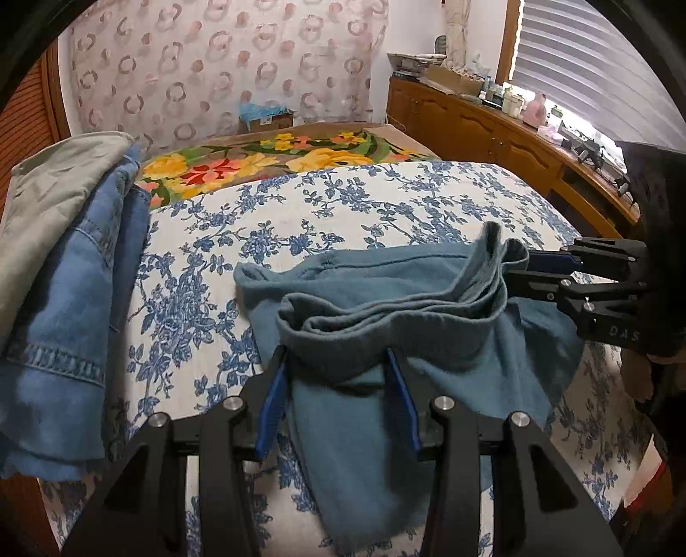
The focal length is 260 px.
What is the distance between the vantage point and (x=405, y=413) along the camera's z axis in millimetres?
77

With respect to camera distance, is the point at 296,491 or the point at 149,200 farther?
the point at 149,200

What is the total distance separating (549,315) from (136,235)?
354 mm

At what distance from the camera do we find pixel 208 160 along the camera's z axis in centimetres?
91.5

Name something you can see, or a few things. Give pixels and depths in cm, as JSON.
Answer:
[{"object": "white bedspread", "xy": [343, 205], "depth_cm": 24.8}]

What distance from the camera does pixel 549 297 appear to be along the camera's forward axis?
0.127 m

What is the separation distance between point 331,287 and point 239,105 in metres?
1.922

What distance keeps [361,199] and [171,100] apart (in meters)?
1.864

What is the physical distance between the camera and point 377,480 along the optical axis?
95 mm

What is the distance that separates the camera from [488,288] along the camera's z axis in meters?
0.144

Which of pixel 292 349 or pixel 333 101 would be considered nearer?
pixel 292 349

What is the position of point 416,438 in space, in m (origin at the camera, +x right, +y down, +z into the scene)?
(0.021, 0.043, 0.063)

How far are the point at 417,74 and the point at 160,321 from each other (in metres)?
2.137

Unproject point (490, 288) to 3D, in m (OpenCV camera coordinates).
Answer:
(0.092, 0.002, 0.142)

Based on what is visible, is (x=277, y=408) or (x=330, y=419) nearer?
(x=277, y=408)

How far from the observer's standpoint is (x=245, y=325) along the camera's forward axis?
0.532ft

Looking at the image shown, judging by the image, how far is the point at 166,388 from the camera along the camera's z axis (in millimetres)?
128

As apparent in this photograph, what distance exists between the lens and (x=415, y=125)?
1.645m
